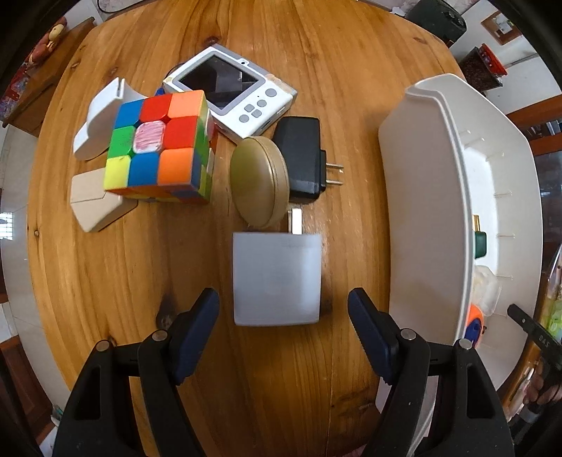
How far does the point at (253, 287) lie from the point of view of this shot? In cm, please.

11.9 cm.

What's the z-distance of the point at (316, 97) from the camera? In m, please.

0.155 m.

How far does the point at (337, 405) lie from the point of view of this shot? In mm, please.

161 mm.

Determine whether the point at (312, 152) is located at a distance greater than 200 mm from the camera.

Nope.

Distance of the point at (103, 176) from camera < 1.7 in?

Nope.

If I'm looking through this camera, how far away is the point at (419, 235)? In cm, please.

12.1 cm.

